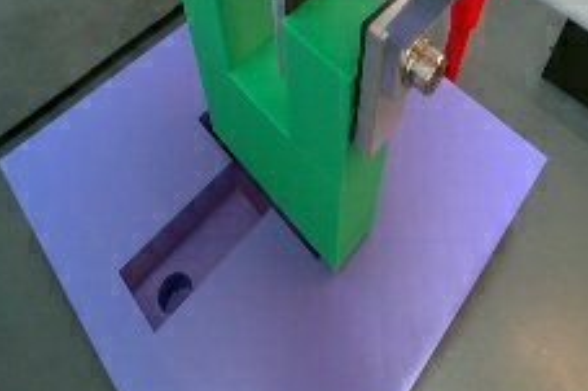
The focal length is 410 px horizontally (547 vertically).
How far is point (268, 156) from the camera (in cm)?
19.4
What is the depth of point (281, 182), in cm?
19.6
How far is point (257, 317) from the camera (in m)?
0.19
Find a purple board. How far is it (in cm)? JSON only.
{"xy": [278, 379], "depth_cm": 18.2}
